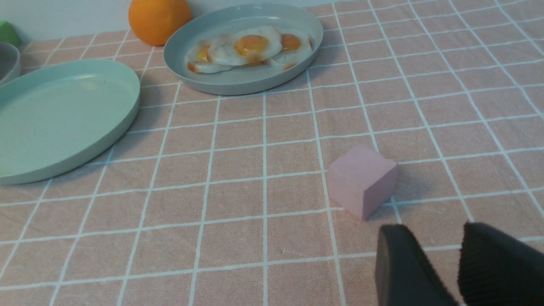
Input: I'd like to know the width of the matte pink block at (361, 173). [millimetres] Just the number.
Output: 51
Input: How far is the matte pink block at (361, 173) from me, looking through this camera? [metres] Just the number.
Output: 0.263
